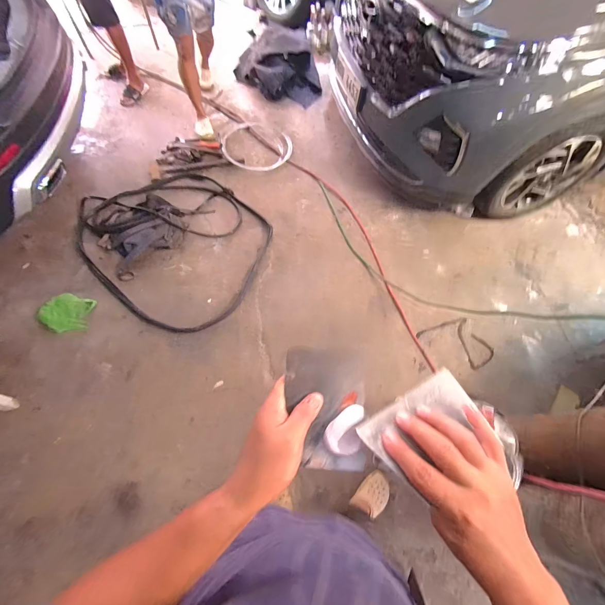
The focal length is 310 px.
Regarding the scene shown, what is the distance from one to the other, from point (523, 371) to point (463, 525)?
1711 millimetres

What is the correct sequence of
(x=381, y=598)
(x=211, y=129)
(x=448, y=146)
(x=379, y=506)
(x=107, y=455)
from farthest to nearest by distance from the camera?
(x=211, y=129) > (x=448, y=146) > (x=107, y=455) > (x=379, y=506) > (x=381, y=598)

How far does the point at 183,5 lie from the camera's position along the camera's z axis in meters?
1.864

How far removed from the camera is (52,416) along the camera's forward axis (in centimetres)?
141.5

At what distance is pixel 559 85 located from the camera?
154.5 cm

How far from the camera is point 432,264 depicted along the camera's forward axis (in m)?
1.846

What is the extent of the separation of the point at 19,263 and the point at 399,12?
2.479 m

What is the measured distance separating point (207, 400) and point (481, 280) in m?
1.684

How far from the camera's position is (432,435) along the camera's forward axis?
298mm

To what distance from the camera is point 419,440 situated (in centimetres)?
30.3

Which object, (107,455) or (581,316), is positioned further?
(581,316)

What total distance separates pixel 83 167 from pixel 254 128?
49.08 inches

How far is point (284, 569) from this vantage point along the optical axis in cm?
32.6

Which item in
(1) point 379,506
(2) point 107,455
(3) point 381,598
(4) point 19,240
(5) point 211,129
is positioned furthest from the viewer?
(5) point 211,129

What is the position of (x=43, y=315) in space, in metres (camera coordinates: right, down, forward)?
(-1.316, 0.064, 1.549)

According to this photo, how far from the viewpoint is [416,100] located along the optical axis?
5.389 ft

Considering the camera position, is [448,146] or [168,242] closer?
[448,146]

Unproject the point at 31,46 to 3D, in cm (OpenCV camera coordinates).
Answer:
(-133.4, -126.0, 150.2)

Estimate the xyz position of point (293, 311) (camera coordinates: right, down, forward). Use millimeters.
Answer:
(-49, 46, 1665)

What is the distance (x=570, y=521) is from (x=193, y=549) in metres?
1.232

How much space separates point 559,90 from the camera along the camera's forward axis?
1.578 meters

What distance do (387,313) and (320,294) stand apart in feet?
1.260
